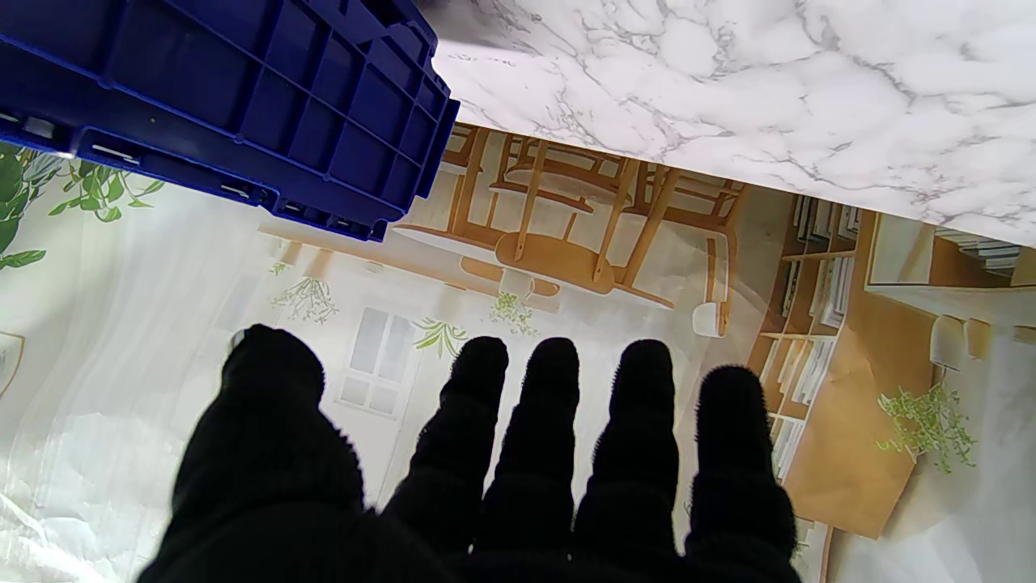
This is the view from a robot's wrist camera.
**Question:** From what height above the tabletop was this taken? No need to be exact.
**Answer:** 145mm

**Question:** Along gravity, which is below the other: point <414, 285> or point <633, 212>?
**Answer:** Point <633, 212>

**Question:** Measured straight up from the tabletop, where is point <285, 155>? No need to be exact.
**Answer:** 123mm

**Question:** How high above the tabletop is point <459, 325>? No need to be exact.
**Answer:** 231mm

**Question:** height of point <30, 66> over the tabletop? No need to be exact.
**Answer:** 129mm

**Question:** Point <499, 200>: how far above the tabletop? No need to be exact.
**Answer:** 38mm

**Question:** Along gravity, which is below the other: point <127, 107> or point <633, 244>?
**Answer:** Point <633, 244>

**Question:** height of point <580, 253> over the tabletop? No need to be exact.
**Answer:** 78mm

